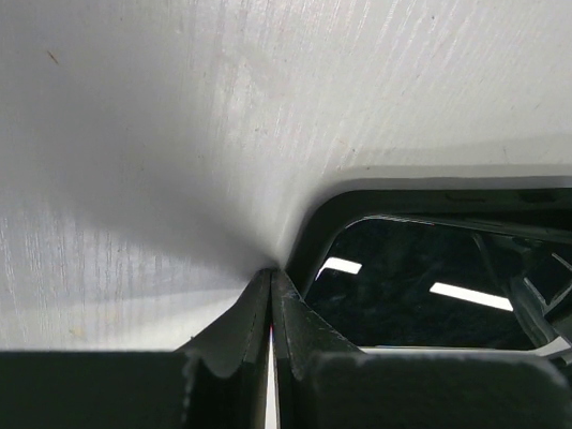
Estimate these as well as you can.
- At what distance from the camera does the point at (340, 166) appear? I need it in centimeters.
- ~12.6cm
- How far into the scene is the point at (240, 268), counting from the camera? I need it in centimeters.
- ~13.8cm
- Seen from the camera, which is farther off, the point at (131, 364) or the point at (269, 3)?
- the point at (269, 3)
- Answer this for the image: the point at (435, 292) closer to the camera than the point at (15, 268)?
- no
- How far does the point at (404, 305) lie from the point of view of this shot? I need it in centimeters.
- ~16.8cm
